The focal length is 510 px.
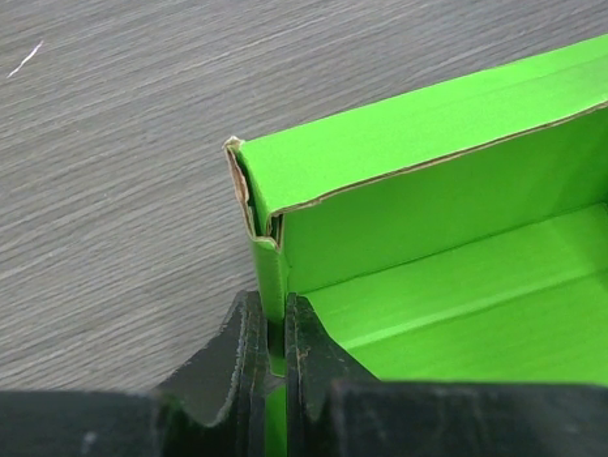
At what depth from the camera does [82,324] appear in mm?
170

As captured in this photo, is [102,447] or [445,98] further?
[445,98]

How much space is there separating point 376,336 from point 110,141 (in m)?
0.133

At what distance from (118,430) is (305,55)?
0.717 feet

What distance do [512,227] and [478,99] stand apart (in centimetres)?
8.2

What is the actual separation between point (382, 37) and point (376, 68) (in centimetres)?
2.0

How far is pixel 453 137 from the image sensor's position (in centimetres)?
10.4

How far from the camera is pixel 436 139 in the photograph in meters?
0.104

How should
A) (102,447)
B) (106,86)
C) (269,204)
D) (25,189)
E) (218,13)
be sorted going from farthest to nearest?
(218,13)
(106,86)
(25,189)
(269,204)
(102,447)

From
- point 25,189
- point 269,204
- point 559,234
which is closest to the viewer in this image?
point 269,204

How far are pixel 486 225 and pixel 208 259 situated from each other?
95mm

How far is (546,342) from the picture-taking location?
16.2 cm

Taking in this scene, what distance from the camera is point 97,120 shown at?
0.709ft

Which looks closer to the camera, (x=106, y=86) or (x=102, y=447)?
(x=102, y=447)

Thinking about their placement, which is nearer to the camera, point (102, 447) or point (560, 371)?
point (102, 447)

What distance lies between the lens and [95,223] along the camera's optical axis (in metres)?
0.190

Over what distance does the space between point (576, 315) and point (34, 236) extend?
0.628ft

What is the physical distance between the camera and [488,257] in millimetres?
175

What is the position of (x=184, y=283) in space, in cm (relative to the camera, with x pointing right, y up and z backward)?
(-4.2, -1.9, -17.6)

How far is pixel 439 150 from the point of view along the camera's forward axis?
102mm

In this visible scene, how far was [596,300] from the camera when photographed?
6.60 inches

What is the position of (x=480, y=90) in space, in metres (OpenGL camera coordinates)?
(0.038, 0.029, -0.111)

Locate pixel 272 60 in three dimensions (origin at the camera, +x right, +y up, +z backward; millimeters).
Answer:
(-14, 74, -230)
